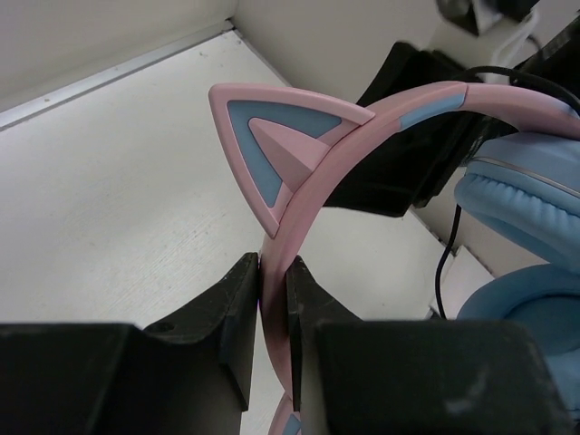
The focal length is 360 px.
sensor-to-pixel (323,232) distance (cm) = 65.5
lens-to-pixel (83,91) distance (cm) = 56.5
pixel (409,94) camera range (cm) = 11.6
